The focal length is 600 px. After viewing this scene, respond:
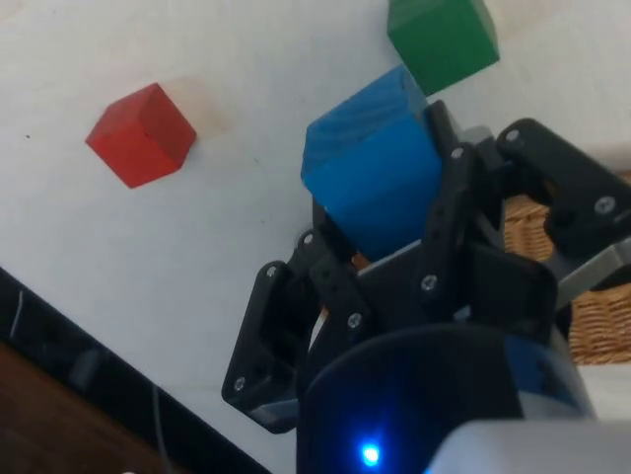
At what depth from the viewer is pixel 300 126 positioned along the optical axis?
0.459m

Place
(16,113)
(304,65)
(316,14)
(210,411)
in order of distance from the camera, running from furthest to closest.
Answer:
(210,411)
(16,113)
(304,65)
(316,14)

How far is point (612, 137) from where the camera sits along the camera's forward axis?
0.436 meters

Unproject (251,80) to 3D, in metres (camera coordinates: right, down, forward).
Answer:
(-0.048, -0.121, 0.436)

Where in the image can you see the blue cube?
(373,177)

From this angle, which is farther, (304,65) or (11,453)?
(11,453)

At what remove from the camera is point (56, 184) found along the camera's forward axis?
535 mm

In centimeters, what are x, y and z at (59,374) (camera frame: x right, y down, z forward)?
(-39.6, 19.5, 92.8)

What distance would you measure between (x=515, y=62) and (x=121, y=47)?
0.897 feet

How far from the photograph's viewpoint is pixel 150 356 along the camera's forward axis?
0.724 m

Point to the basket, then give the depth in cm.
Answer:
[601,317], 53.6 cm

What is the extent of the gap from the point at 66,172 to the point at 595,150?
0.429m

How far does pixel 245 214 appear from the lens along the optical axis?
53.4 cm

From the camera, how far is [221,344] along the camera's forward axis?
0.685 m

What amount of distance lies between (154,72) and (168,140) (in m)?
0.051

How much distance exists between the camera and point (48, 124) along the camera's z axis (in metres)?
0.488

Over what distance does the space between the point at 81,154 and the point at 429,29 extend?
12.25 inches

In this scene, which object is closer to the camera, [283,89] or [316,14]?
[316,14]

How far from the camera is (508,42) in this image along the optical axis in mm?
397
